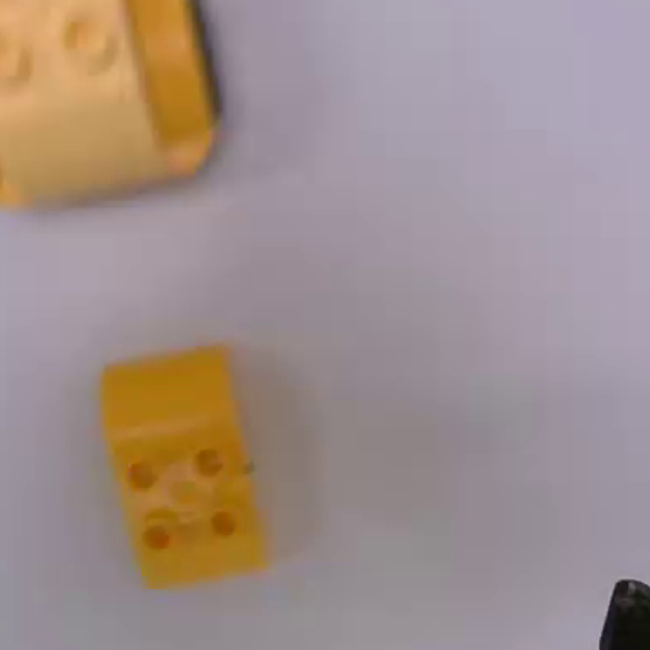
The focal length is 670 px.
Test: the block width greater than 1 centimeter? Answer in JSON. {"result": true}
Along the viewing direction, how far away is the block? [cm] Answer in JSON. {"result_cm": 15.2}
